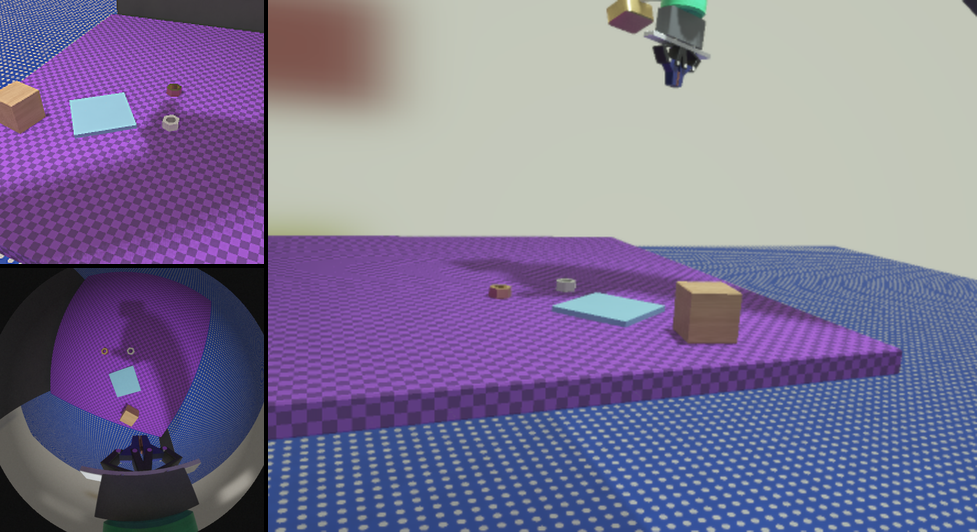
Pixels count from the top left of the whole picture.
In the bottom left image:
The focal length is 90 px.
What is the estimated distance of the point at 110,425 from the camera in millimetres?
1339

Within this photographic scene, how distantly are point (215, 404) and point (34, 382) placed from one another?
6.624ft

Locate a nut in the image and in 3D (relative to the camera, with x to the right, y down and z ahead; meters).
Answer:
[129, 349], at (-0.010, -0.187, 0.302)

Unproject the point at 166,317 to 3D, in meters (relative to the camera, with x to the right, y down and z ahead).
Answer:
(0.136, -0.330, 0.240)

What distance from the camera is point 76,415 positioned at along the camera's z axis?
1.362 m

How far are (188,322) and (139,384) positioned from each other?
36.0 centimetres

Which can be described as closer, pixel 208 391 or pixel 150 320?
pixel 150 320

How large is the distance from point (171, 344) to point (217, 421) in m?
1.707

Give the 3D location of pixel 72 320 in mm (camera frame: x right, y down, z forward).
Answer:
(-296, -395, 265)

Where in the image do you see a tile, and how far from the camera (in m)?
[125, 381], 0.355 m

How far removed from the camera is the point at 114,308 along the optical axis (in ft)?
0.793

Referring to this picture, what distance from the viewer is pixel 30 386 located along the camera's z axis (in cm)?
28.3

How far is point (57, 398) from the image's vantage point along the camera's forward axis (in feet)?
4.234

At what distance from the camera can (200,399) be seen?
1023mm

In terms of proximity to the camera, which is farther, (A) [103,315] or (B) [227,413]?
(B) [227,413]

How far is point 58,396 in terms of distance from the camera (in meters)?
0.433

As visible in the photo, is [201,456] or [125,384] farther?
[201,456]

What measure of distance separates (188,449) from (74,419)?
2261 mm

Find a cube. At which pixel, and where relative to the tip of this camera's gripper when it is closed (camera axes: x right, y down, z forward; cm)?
(129, 415), offset (-1.7, 1.4, 25.1)

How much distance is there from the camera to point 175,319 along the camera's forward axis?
23.7 cm
